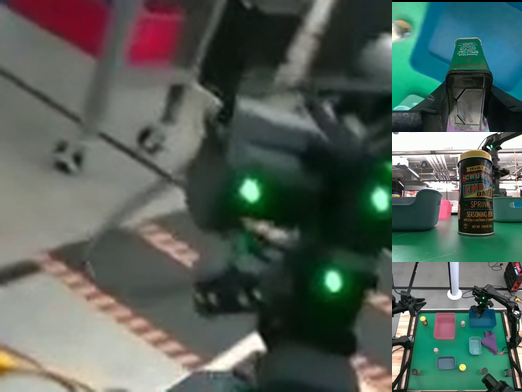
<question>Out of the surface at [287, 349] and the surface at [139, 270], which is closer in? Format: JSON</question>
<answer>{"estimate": "surface at [287, 349]"}</answer>
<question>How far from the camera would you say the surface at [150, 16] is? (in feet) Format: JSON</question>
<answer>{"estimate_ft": 11.5}</answer>
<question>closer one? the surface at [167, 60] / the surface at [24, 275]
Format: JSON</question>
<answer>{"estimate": "surface at [24, 275]"}</answer>
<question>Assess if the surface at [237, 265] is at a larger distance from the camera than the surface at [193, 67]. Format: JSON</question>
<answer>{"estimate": false}</answer>
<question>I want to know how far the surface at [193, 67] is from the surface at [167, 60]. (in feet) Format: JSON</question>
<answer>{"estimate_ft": 0.5}</answer>
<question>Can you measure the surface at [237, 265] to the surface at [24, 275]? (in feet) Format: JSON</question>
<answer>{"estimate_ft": 7.2}</answer>
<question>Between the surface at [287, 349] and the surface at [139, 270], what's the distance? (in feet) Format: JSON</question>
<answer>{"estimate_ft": 7.9}</answer>
